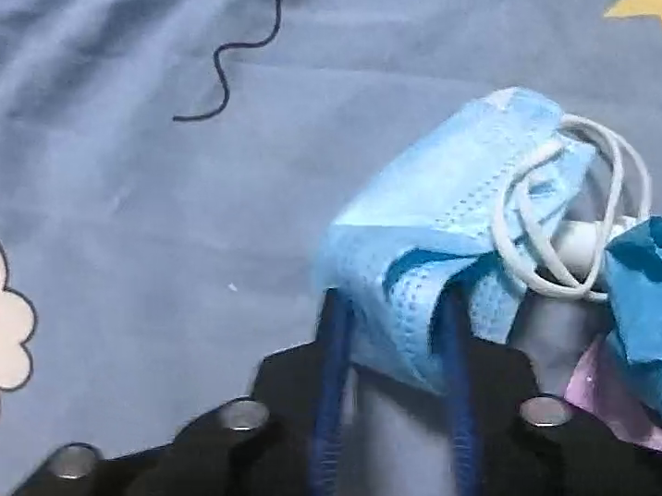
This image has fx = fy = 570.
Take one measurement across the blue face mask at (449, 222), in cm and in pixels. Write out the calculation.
Real size ~ 4.7 cm
Edge pixels: (397, 158), (518, 307)
Size in pixels = sqrt((518 - 397)**2 + (307 - 158)**2) = 192 px
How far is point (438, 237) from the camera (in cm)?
12.5
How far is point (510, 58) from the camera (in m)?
0.170
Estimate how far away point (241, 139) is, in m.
0.163
